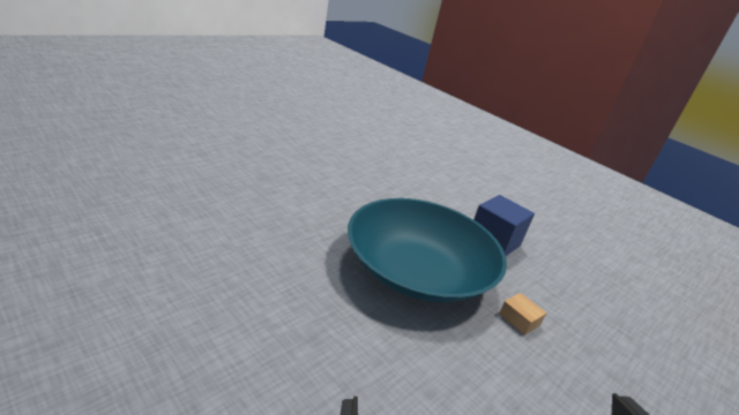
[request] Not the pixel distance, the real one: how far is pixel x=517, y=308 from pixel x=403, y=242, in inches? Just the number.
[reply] 4.0
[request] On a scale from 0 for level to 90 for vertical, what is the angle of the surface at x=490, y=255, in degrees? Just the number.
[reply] 54
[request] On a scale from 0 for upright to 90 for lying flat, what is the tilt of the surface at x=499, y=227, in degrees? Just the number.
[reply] 0
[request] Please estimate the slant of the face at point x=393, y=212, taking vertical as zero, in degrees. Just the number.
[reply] 38
